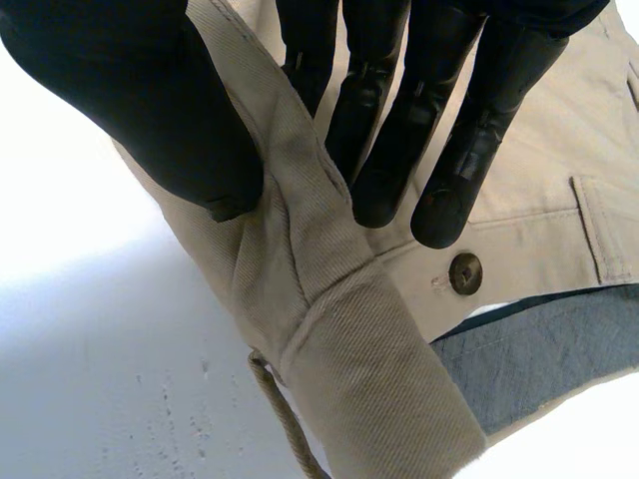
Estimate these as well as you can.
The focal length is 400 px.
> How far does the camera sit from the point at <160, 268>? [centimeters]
14.1 cm.
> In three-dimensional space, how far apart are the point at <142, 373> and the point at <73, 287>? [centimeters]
3.7 cm.
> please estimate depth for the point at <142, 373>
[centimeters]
13.0 cm.
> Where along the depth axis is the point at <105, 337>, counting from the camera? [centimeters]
13.0 cm.
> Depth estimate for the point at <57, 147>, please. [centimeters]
14.1 cm.
